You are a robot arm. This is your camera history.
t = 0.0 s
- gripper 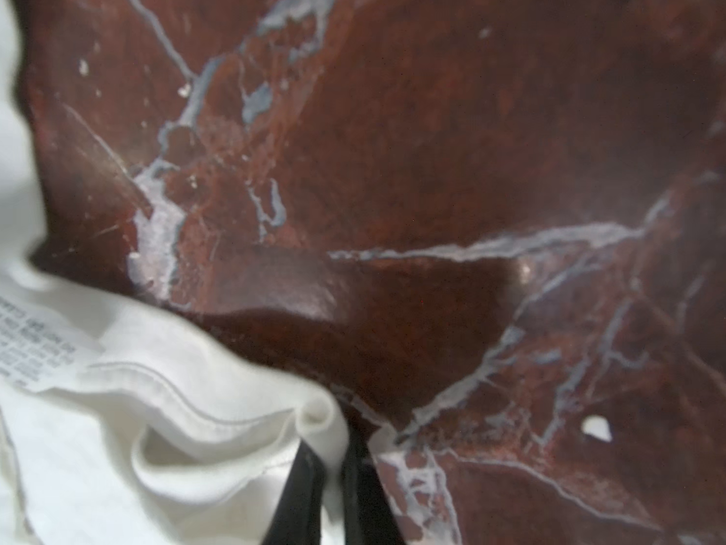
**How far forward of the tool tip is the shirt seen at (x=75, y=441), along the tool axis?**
roughly 0.6 cm

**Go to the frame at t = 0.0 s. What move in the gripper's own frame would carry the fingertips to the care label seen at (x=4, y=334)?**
left 7.2 cm, up 3.9 cm, back 0.2 cm

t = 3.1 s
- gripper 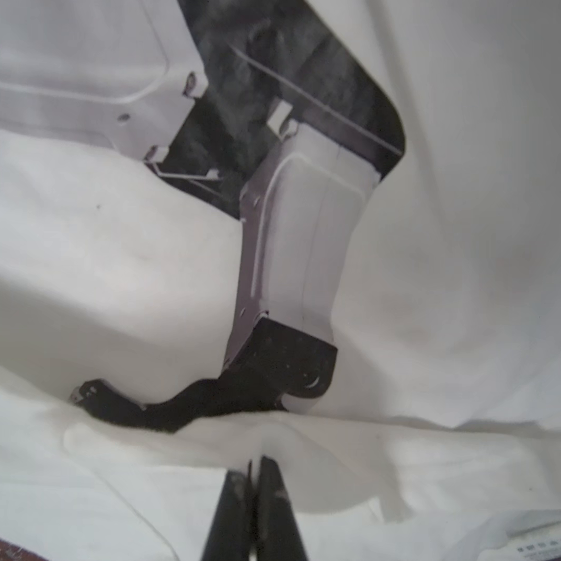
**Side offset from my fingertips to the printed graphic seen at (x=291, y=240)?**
right 1.7 cm

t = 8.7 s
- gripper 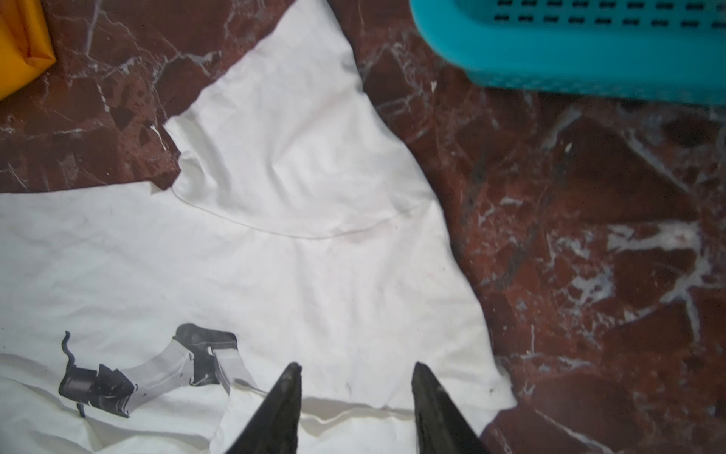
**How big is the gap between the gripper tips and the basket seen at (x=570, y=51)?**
roughly 13.0 cm

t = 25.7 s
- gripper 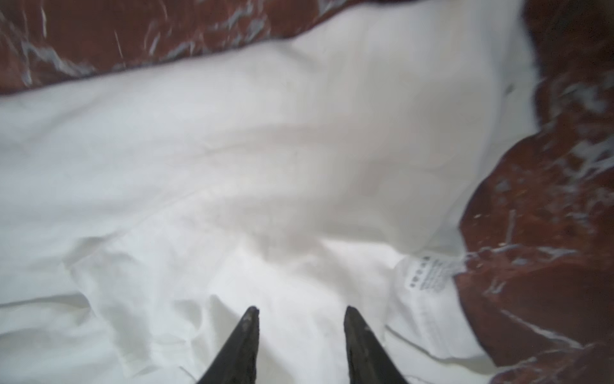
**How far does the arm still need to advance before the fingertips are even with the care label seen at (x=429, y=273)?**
roughly 3.9 cm

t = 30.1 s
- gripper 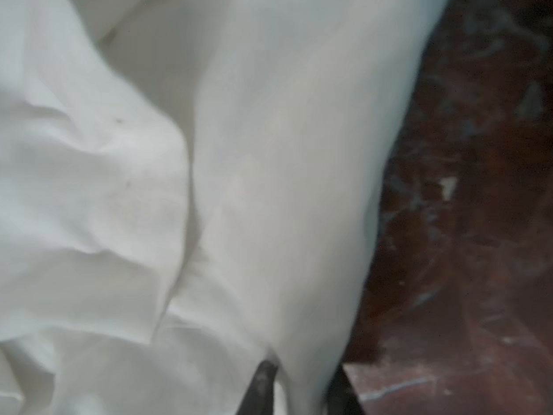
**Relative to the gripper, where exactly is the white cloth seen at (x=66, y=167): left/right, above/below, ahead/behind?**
left 6.7 cm, up 5.6 cm, forward 2.3 cm

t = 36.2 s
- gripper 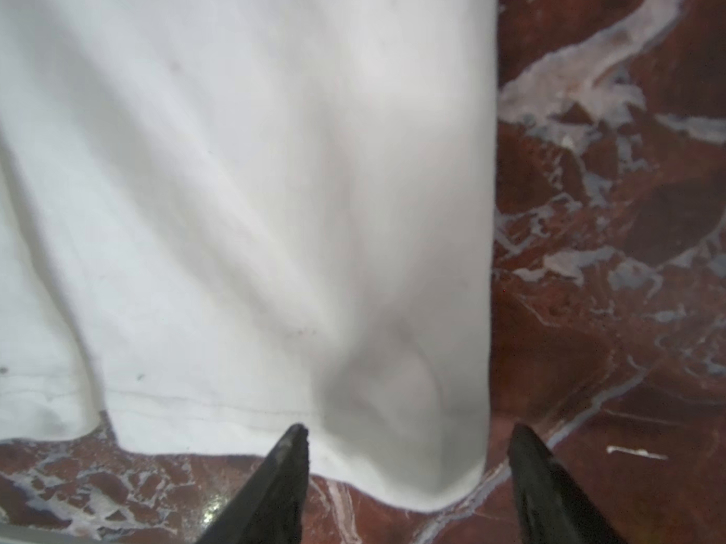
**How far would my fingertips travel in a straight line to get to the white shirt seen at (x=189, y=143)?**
roughly 8.9 cm

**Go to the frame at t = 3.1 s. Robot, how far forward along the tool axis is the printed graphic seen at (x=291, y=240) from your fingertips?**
roughly 5.5 cm

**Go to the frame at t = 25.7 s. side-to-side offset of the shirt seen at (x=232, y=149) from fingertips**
left 3.7 cm

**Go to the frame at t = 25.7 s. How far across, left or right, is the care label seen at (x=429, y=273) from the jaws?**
right 8.5 cm

